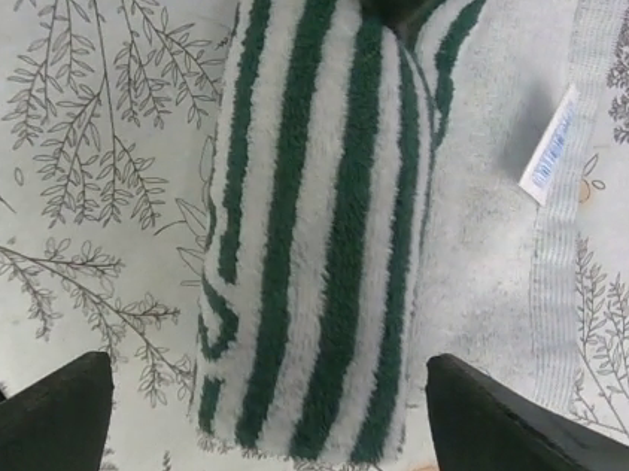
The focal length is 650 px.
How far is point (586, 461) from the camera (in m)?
0.084
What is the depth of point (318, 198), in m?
0.172
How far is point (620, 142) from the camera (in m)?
0.269
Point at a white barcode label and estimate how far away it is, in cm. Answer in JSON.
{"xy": [540, 172], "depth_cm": 23.9}
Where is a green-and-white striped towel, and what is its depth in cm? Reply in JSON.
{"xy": [337, 97], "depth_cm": 17.0}
